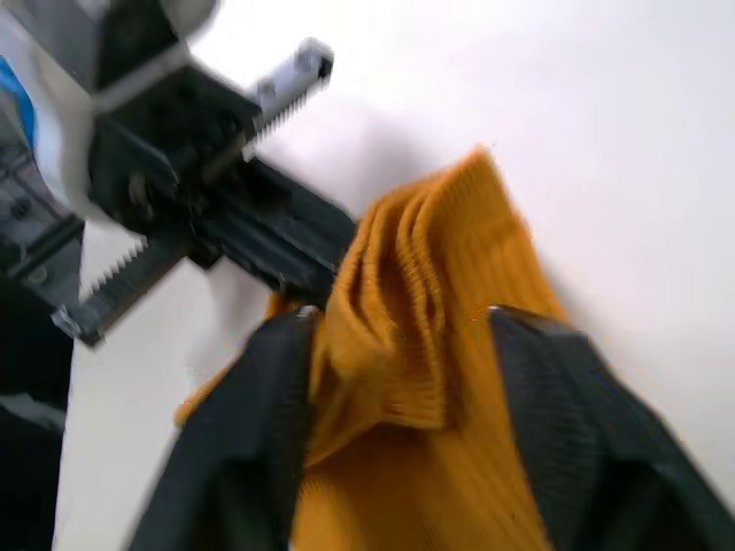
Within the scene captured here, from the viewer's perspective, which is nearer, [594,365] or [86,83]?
[594,365]

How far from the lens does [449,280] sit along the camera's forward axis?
0.112m

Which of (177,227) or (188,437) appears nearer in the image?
(188,437)

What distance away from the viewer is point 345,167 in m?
0.203

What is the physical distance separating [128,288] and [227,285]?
48 millimetres

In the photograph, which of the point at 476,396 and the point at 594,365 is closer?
the point at 594,365

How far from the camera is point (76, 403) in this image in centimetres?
18.8

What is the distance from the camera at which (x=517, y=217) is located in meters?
0.116

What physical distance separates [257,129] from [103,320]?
0.076 m

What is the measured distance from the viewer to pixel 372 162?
198mm

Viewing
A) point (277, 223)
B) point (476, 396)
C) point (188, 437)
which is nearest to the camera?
point (188, 437)

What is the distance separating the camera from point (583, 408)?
0.202 ft

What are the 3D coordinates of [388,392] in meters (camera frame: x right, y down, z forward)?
(0.005, 0.027, 0.100)

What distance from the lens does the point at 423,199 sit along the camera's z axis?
113 mm

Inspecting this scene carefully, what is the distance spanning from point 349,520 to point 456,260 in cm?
6.6

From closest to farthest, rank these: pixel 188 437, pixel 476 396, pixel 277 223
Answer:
pixel 188 437 → pixel 476 396 → pixel 277 223

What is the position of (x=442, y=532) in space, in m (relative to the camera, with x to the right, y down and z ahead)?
(0.016, 0.056, 0.096)

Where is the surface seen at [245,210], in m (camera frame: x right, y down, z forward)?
(-0.037, -0.019, 0.137)

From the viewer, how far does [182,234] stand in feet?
0.477

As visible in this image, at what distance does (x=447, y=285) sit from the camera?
0.111m

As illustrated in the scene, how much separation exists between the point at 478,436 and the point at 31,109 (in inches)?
5.69

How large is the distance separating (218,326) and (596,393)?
144 mm

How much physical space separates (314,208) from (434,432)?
0.074 metres
